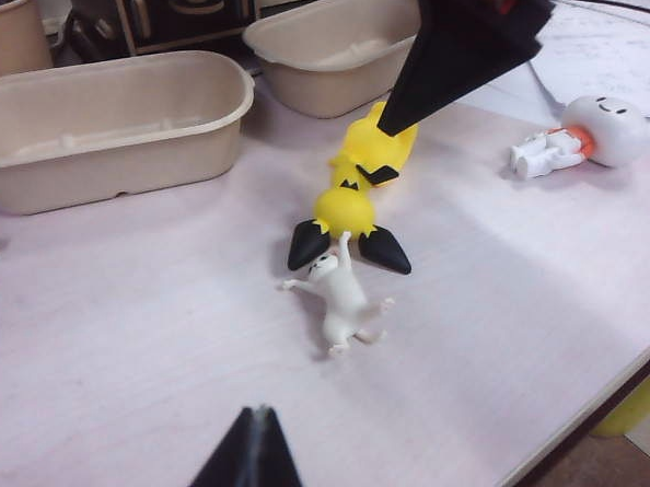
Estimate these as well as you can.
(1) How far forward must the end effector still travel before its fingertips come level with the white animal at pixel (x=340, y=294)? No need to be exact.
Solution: 12 centimeters
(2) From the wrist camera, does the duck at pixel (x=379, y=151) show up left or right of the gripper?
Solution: right
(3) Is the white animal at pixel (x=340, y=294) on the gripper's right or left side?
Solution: right
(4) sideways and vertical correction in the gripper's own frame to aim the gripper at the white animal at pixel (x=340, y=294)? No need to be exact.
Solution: right: 2 centimeters, then down: 6 centimeters
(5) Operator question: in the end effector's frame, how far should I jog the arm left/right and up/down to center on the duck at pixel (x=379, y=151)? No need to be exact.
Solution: right: 5 centimeters, then down: 2 centimeters
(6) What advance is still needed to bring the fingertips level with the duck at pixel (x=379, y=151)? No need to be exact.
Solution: 20 centimeters
